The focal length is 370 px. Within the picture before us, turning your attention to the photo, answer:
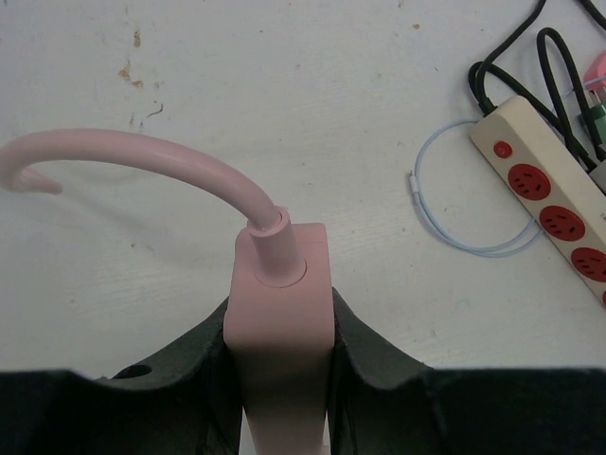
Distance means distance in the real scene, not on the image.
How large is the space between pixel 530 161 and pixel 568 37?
195mm

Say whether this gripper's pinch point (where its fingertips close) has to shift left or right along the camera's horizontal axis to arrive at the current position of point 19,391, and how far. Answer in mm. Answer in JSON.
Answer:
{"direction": "left", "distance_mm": 18}

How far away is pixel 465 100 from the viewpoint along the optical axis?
347 millimetres

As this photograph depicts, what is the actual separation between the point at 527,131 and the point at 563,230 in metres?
0.092

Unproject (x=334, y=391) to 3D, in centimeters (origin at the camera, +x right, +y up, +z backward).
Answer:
(0.7, -4.7, -10.8)

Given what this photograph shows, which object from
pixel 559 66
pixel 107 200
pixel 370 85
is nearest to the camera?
pixel 107 200

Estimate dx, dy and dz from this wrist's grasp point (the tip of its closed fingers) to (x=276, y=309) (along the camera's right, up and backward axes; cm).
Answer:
(0.0, 0.5, 5.8)

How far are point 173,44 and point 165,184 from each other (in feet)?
0.406

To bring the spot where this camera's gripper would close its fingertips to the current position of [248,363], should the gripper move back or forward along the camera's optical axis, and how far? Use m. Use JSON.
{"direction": "back", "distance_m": 0.053}

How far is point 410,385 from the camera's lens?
1.62 inches

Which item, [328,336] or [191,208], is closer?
[328,336]

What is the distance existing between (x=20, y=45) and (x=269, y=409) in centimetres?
34.2

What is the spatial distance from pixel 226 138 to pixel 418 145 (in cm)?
16.7

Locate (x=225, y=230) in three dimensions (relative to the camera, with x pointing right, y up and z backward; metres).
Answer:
(-0.065, 0.000, -0.287)

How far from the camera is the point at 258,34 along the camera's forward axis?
0.324 metres

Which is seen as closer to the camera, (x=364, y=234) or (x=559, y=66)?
(x=364, y=234)

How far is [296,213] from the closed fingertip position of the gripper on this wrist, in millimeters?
156

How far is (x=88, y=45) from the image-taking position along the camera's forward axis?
297 mm

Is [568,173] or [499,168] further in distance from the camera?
[499,168]

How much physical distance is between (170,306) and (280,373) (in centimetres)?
19.8

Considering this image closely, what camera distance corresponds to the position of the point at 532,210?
32.7 cm

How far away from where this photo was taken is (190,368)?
0.074m

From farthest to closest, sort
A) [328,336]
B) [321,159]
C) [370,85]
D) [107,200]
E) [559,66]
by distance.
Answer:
[559,66] → [370,85] → [321,159] → [107,200] → [328,336]

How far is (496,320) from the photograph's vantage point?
0.312 meters

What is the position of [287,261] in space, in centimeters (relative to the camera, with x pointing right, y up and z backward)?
(-0.6, -0.8, -9.4)

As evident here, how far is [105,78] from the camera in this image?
29.4cm

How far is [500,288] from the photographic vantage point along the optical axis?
0.318 m
